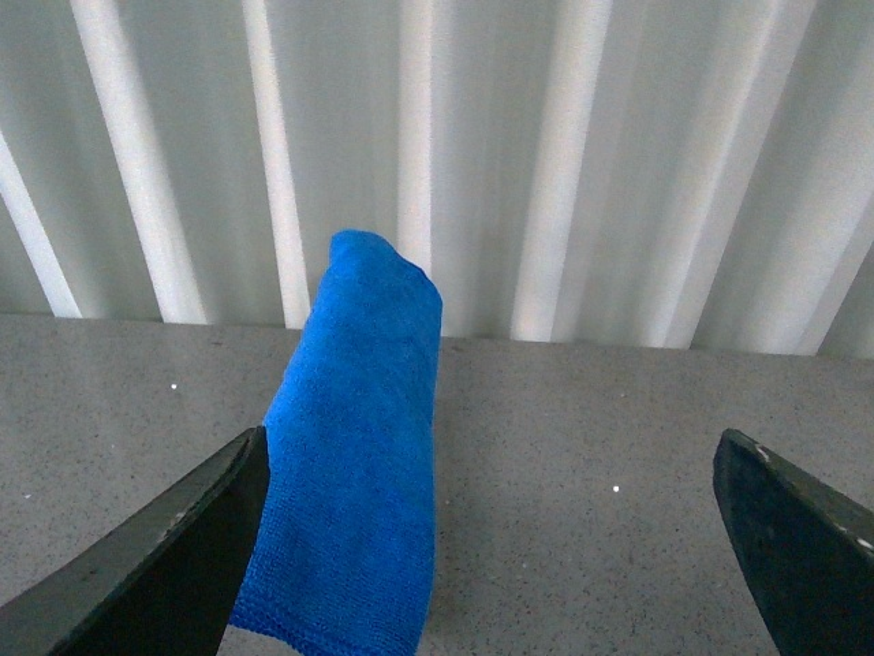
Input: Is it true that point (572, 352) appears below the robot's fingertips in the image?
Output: no
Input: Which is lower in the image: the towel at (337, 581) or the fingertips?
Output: the towel at (337, 581)
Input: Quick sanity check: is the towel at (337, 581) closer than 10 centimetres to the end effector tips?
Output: no
